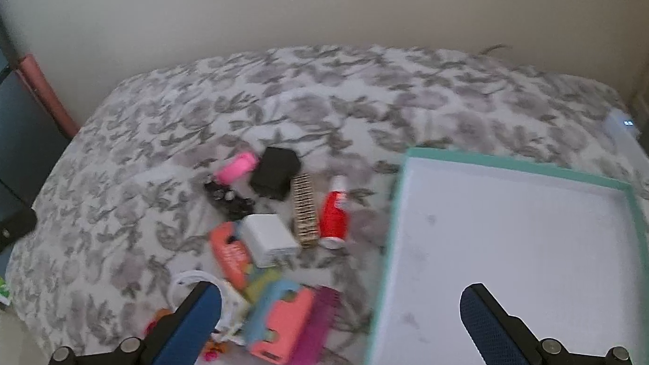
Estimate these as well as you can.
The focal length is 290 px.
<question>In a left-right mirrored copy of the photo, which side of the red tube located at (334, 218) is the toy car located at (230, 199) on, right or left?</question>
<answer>Right</answer>
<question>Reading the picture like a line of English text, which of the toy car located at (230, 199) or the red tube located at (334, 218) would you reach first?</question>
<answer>The toy car</answer>
